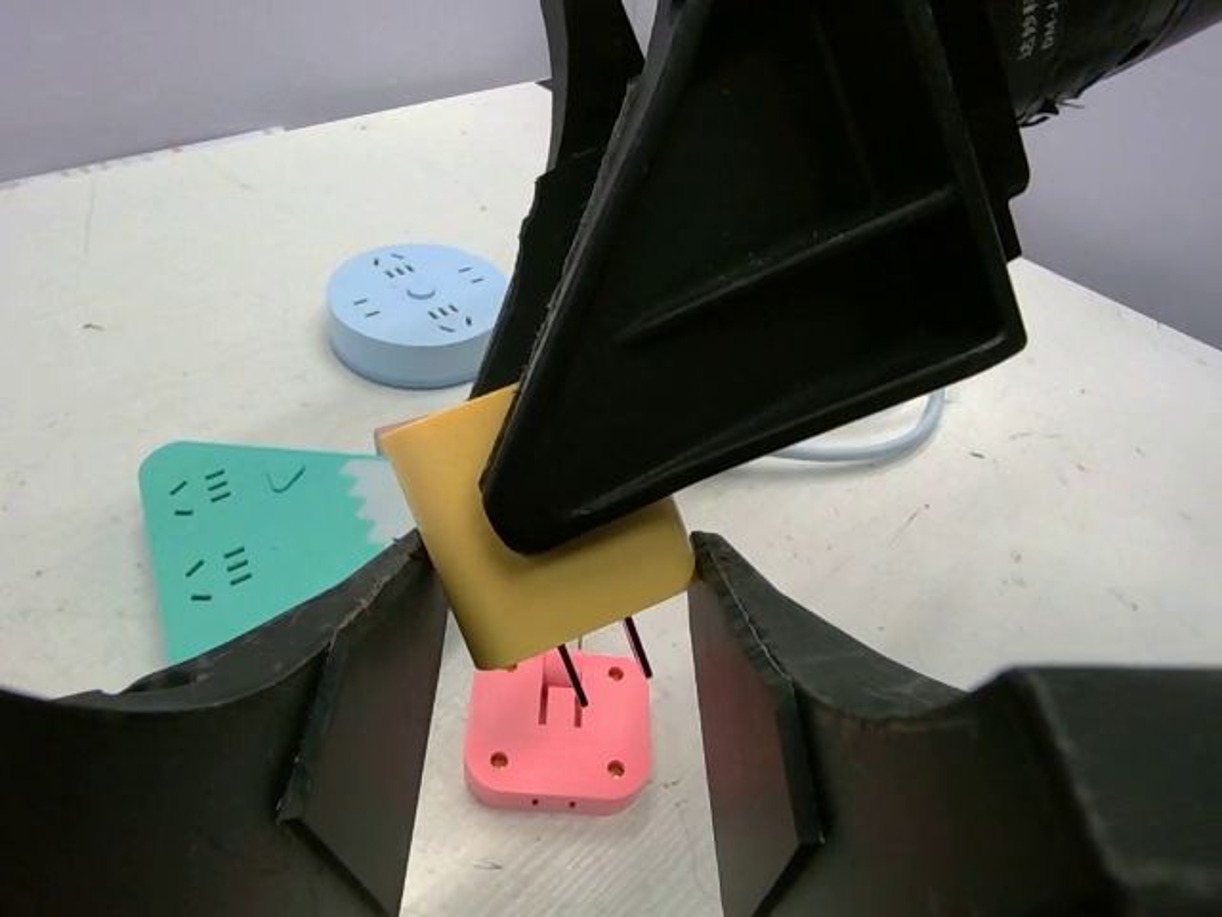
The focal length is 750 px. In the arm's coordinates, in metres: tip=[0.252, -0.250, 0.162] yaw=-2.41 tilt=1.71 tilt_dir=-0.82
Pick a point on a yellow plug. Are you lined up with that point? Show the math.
Yellow plug: at (554, 574)
Where the gripper would land if lowered vertically: (569, 549)
Offset right in the picture ~ -0.004 m
Offset up in the picture ~ -0.022 m
Picture right, in the arm's axes = (cos(yaw), sin(yaw)) = (cos(-2.41), sin(-2.41)) = (-0.744, -0.668)
Picture up, in the arm's axes = (-sin(yaw), cos(yaw)) = (0.668, -0.744)
Move = offset right * picture right + offset up * picture up = -0.004 * (-0.744, -0.668) + (-0.022) * (0.668, -0.744) = (-0.012, 0.019) m
Goal = tip + move = (0.252, -0.250) + (-0.012, 0.019) = (0.240, -0.231) m
Distance to move = sqrt((-0.012)**2 + 0.019**2) = 0.022 m
Lined up (within 0.02 m)? 0.022 >= 0.02, so no
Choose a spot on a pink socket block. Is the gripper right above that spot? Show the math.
Pink socket block: at (558, 732)
Where the gripper would land if lowered vertically: (569, 549)
Offset right in the picture ~ 0.010 m
Offset up in the picture ~ 0.031 m (measured parallel to the ground, though from here the point appears below the landing spot)
Picture right, in the arm's axes = (cos(yaw), sin(yaw)) = (cos(-2.41), sin(-2.41)) = (-0.744, -0.668)
Picture up, in the arm's axes = (-sin(yaw), cos(yaw)) = (0.668, -0.744)
Move = offset right * picture right + offset up * picture up = 0.010 * (-0.744, -0.668) + 0.031 * (0.668, -0.744) = (0.013, -0.030) m
Goal = tip + move = (0.252, -0.250) + (0.013, -0.030) = (0.265, -0.280) m
Distance to move = sqrt(0.013**2 + (-0.030)**2) = 0.033 m
Lined up (within 0.02 m)? 0.033 >= 0.02, so no
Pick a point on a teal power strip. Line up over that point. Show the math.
Teal power strip: at (239, 535)
Where the gripper would land if lowered vertically: (569, 549)
Offset right in the picture ~ -0.113 m
Offset up in the picture ~ 0.087 m
Picture right, in the arm's axes = (cos(yaw), sin(yaw)) = (cos(-2.41), sin(-2.41)) = (-0.744, -0.668)
Picture up, in the arm's axes = (-sin(yaw), cos(yaw)) = (0.668, -0.744)
Move = offset right * picture right + offset up * picture up = -0.113 * (-0.744, -0.668) + 0.087 * (0.668, -0.744) = (0.142, 0.011) m
Goal = tip + move = (0.252, -0.250) + (0.142, 0.011) = (0.394, -0.239) m
Distance to move = sqrt(0.142**2 + 0.011**2) = 0.142 m
Lined up before the move (within 0.02 m)? 0.142 >= 0.02, so no
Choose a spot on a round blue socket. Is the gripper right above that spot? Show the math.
Round blue socket: at (415, 312)
Where the gripper would land if lowered vertically: (569, 549)
Offset right in the picture ~ -0.078 m
Offset up in the picture ~ 0.249 m
Picture right, in the arm's axes = (cos(yaw), sin(yaw)) = (cos(-2.41), sin(-2.41)) = (-0.744, -0.668)
Picture up, in the arm's axes = (-sin(yaw), cos(yaw)) = (0.668, -0.744)
Move = offset right * picture right + offset up * picture up = -0.078 * (-0.744, -0.668) + 0.249 * (0.668, -0.744) = (0.224, -0.133) m
Goal = tip + move = (0.252, -0.250) + (0.224, -0.133) = (0.476, -0.383) m
Distance to move = sqrt(0.224**2 + (-0.133)**2) = 0.261 m
Lined up (within 0.02 m)? 0.261 >= 0.02, so no
